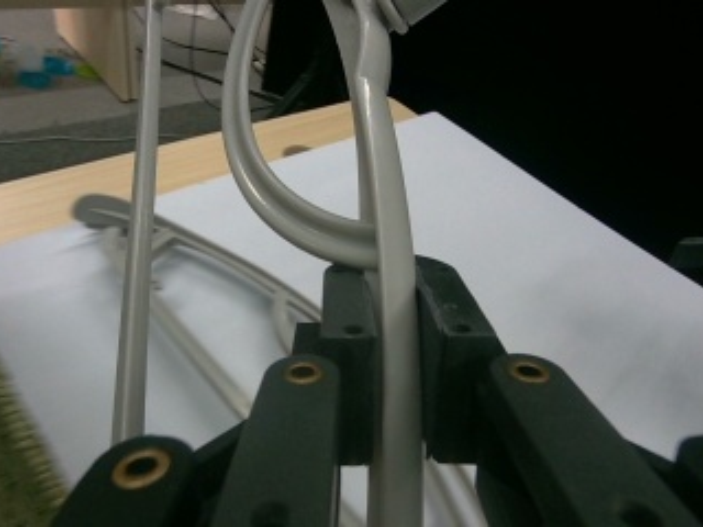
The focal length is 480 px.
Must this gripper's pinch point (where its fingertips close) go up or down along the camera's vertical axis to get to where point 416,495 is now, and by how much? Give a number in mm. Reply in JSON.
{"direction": "down", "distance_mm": 34}

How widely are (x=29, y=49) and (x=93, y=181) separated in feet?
5.668

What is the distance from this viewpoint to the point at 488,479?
0.244ft

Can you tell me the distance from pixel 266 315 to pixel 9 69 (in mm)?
1838

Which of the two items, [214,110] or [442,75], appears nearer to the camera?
[442,75]

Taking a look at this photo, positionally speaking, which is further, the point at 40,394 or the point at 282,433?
the point at 40,394

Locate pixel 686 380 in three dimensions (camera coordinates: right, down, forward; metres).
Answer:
(0.320, 0.112, 0.455)

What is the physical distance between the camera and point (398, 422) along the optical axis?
0.087m

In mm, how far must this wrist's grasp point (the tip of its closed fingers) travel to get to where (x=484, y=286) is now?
380

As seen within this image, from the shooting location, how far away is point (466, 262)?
0.491 m

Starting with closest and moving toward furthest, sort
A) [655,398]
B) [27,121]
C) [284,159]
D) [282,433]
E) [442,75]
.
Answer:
[282,433]
[655,398]
[284,159]
[442,75]
[27,121]

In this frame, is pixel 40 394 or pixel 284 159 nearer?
pixel 40 394

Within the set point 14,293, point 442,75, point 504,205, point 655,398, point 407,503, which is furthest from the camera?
point 442,75

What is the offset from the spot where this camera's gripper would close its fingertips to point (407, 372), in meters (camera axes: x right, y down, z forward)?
(0.002, 0.013, -0.024)

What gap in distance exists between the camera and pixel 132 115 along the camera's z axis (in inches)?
65.83

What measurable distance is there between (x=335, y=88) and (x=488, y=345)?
5.199 ft

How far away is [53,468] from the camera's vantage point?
0.541 feet

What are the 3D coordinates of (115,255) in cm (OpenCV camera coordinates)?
(-18.2, -0.6, 36.5)

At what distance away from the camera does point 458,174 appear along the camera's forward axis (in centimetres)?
61.1

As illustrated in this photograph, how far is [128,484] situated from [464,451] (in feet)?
0.174

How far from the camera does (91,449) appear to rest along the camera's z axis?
277mm

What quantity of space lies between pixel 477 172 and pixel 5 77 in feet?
5.828

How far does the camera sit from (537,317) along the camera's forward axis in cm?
46.1

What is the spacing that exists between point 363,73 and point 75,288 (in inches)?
12.03

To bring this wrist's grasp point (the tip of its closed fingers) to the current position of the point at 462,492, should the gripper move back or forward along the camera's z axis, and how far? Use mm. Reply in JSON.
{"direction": "forward", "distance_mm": 204}

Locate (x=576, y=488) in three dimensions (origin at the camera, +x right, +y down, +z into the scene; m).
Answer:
(0.024, 0.024, 0.050)

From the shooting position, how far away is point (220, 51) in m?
1.997
